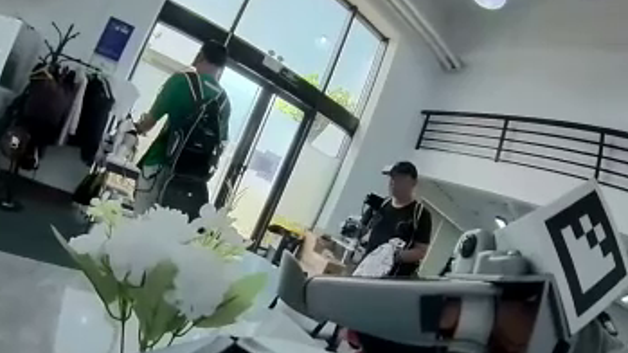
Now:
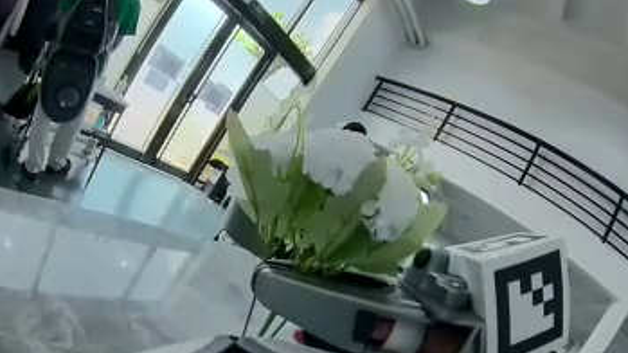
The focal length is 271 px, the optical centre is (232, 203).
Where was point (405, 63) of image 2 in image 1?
[447, 91]
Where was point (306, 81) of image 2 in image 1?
[352, 133]
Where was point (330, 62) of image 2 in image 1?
[370, 108]
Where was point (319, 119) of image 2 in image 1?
[371, 167]
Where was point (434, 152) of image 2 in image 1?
[498, 173]
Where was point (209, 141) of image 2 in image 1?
[265, 207]
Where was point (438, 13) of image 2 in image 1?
[464, 31]
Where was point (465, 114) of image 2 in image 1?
[520, 125]
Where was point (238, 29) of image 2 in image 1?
[275, 98]
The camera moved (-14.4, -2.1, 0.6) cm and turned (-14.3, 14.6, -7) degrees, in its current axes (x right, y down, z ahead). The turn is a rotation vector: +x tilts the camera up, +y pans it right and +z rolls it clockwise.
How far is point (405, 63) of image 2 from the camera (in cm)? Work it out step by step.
Same point in image 1: (447, 91)
Lens distortion: too large to triangulate
Depth ~ 444.8 cm
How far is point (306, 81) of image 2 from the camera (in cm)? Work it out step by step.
Same point in image 1: (352, 133)
Lens distortion: too large to triangulate
Depth ~ 429.5 cm
